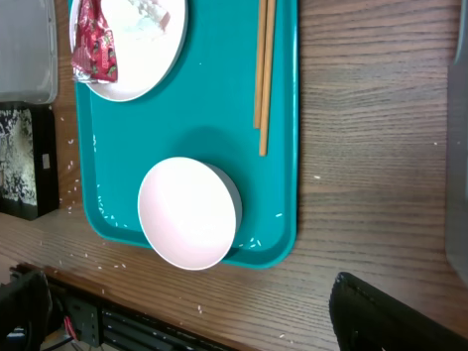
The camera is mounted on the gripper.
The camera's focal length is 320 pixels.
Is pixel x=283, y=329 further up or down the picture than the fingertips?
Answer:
down
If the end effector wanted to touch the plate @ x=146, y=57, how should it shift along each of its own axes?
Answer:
left by 54 mm; up by 35 mm; forward by 339 mm
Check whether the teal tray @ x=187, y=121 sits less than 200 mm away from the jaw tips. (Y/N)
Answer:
N
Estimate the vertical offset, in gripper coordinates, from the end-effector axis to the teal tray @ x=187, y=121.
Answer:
down by 32 mm
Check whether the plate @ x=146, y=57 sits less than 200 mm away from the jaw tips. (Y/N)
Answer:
N
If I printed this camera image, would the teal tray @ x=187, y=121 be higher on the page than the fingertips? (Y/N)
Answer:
Y
